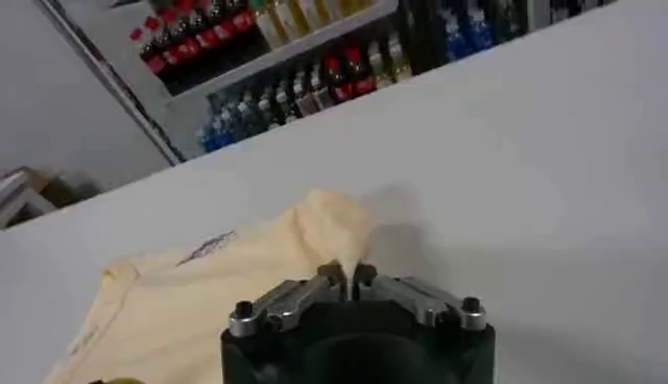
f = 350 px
Between point (x=328, y=17) and point (x=173, y=213), which is at greater depth? Point (x=328, y=17).
What depth does the camera see point (x=280, y=231) at in centimetres? 28.4 cm.
Work out how much farther point (x=239, y=93) lies from the camera than point (x=398, y=172) does. Give it in centimetres. 112.1 cm.
